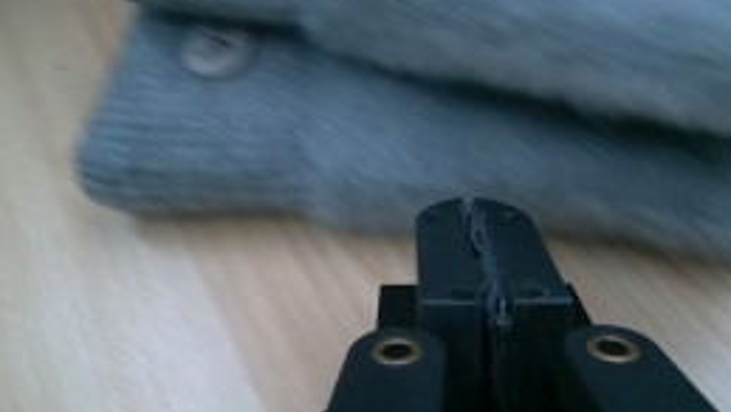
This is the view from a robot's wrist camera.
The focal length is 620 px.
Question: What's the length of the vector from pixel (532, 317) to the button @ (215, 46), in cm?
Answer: About 11.6 cm.

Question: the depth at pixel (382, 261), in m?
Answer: About 0.151 m.

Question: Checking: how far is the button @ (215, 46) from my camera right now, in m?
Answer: About 0.159 m.

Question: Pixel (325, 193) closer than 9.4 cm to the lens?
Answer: No.

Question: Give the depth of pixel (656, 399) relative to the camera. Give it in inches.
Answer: About 2.3 in.

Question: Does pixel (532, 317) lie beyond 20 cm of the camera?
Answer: No.

